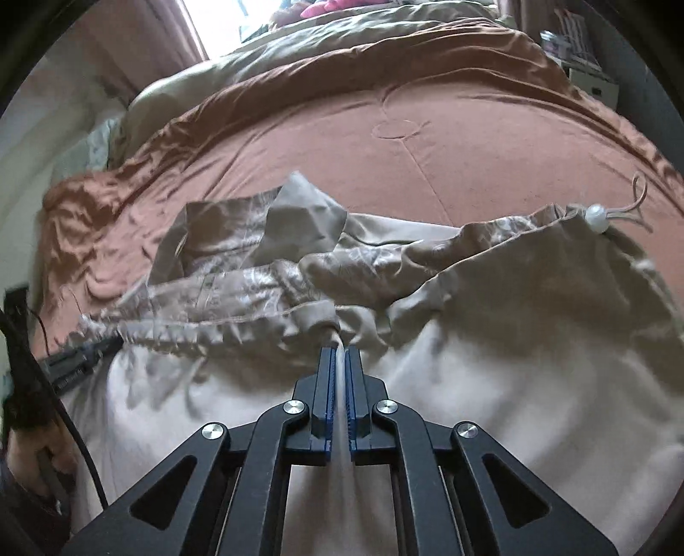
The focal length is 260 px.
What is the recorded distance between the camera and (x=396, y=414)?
0.076 m

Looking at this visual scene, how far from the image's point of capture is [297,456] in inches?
2.64

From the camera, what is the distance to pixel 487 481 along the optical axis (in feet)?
0.148

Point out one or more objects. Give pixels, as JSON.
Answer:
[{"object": "black cable", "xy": [77, 436]}, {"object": "brown bedspread", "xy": [470, 149]}, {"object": "stopper", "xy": [597, 218]}]

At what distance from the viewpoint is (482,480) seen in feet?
0.151

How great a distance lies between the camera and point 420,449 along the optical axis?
0.196 feet
